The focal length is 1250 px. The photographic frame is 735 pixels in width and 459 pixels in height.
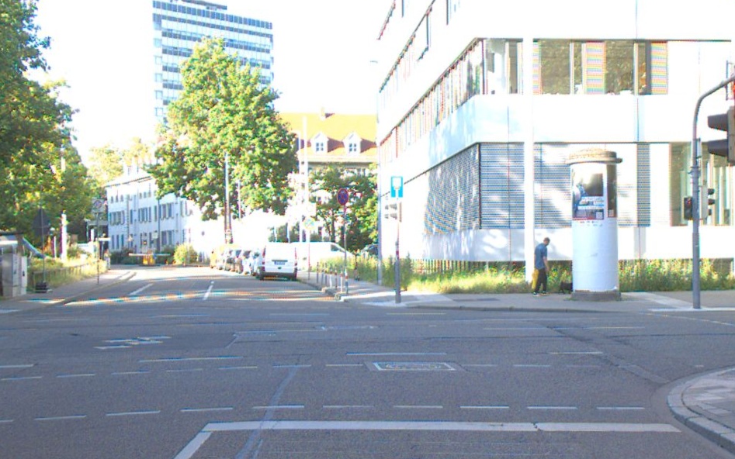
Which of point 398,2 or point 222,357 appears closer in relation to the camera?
point 222,357

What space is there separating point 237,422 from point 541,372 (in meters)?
5.45

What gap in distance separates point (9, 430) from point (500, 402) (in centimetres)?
480

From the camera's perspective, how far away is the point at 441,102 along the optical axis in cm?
5941

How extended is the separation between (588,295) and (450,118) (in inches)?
756

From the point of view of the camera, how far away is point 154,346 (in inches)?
829

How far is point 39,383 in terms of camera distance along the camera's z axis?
16014 millimetres

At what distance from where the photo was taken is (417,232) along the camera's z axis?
69.1 meters

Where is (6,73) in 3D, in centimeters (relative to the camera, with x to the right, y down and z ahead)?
(-1047, -432, 3727)

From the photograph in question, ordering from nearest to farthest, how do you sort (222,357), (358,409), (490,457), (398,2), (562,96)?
1. (490,457)
2. (358,409)
3. (222,357)
4. (562,96)
5. (398,2)

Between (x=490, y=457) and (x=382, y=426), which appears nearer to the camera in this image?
(x=490, y=457)

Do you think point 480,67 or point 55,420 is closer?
point 55,420

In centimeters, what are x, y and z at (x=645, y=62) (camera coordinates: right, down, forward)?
(1066, -610, 4757)

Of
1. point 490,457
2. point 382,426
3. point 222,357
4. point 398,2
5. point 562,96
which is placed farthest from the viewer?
point 398,2

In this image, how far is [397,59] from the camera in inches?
3074

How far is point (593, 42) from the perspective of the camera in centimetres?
4745

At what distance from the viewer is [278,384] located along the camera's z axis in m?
14.5

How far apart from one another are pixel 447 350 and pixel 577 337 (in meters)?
3.27

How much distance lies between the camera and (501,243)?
154 feet

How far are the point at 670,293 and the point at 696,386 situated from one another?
24063mm

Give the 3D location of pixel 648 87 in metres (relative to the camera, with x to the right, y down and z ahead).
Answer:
(10.79, -5.21, 47.61)

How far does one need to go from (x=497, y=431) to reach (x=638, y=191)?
3771cm

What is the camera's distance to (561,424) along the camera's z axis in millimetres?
11295
